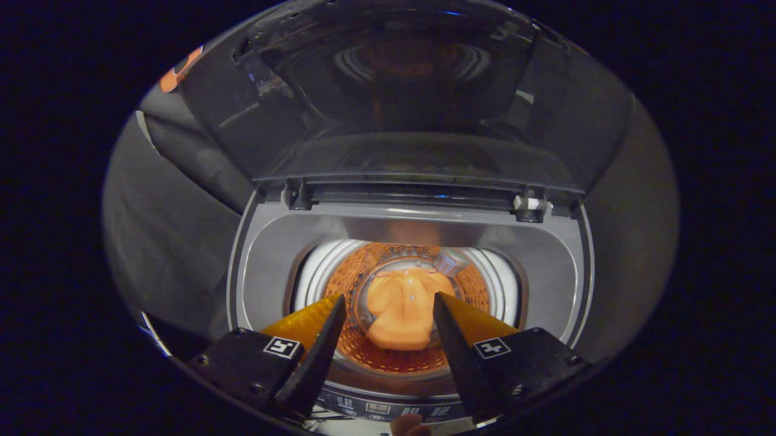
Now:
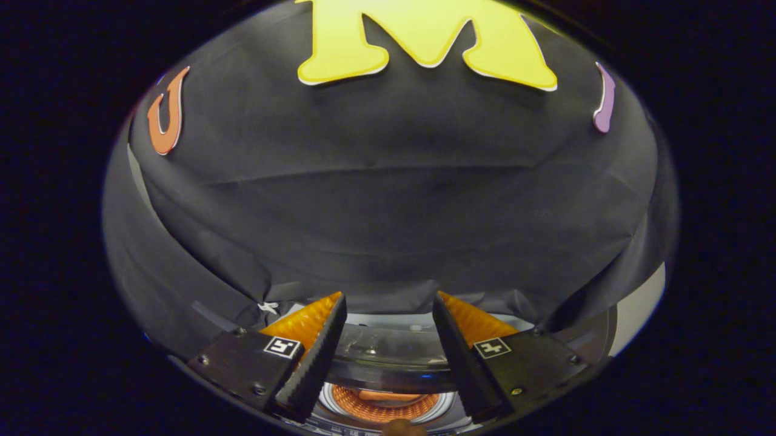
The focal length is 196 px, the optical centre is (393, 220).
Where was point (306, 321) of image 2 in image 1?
on the gripper
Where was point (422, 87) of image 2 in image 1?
out of view
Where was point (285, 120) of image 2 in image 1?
out of view
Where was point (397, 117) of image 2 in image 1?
out of view
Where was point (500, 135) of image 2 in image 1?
out of view
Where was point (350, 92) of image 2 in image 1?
out of view
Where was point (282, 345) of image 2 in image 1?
on the gripper
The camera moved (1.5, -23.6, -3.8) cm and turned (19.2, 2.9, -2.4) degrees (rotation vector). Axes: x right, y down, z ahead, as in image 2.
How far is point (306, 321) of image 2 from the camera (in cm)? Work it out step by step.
Same point in image 1: it moves with the camera, so can't triangulate
Estimated depth ≈ 9.8 cm
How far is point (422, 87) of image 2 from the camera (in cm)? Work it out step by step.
Same point in image 1: out of view, so can't triangulate
Estimated depth ≈ 20.9 cm
